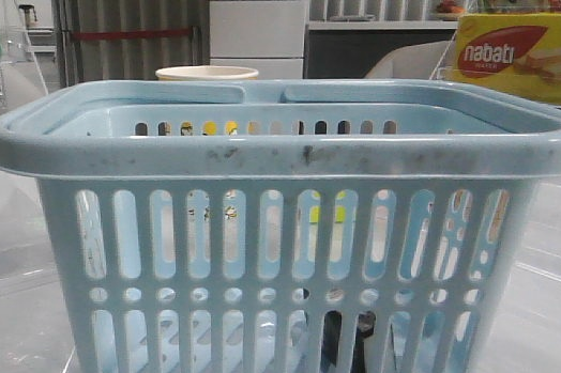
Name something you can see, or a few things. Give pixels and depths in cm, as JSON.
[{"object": "dark tissue pack", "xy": [358, 366], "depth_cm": 32.7}, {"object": "yellow popcorn paper cup", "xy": [203, 73], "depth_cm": 68.1}, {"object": "yellow nabati wafer box", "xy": [519, 55], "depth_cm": 58.9}, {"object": "grey armchair", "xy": [433, 60], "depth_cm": 166.1}]
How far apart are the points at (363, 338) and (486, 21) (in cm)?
49.0
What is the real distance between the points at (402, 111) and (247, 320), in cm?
24.8
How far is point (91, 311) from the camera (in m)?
0.30
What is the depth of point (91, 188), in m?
0.27
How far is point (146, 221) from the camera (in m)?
0.28
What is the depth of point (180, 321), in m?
0.31
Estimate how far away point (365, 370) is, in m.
0.32
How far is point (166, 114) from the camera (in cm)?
44.5
